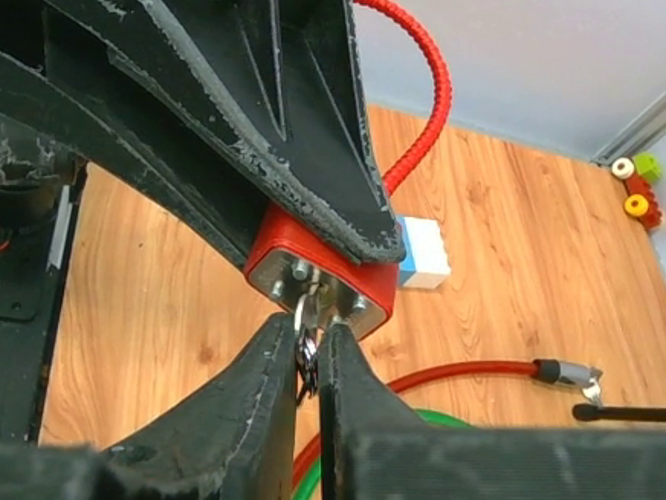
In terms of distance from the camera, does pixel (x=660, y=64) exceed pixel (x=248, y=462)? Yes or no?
yes
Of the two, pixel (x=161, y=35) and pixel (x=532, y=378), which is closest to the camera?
pixel (x=161, y=35)
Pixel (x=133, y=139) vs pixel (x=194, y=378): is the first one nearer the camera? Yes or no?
yes
